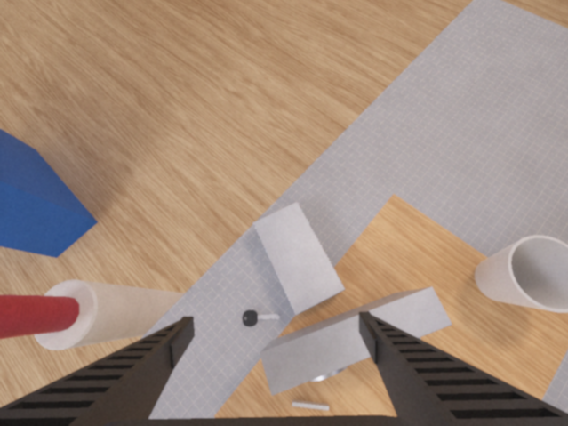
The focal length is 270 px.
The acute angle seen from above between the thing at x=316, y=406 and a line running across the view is 5 deg.
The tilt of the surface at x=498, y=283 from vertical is 9 deg.
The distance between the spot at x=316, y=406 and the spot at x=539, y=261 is 0.323 meters.
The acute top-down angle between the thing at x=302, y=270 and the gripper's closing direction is 65 deg.
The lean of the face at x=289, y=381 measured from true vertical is 90 deg.
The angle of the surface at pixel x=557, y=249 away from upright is 9 deg.
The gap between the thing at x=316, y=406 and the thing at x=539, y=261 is 0.244 meters.
